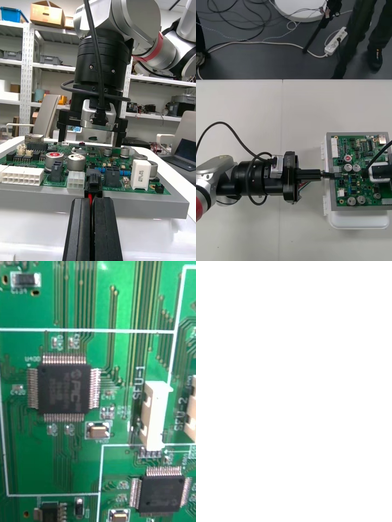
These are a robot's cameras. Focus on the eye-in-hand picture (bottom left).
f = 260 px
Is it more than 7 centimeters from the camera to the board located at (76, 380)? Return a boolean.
false
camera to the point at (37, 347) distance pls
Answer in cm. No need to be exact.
5 centimeters
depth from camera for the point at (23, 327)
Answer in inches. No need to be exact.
2 inches
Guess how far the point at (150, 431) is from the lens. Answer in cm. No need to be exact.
5 centimeters
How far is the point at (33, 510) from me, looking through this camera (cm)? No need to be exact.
6 centimeters
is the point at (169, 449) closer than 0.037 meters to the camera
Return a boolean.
false
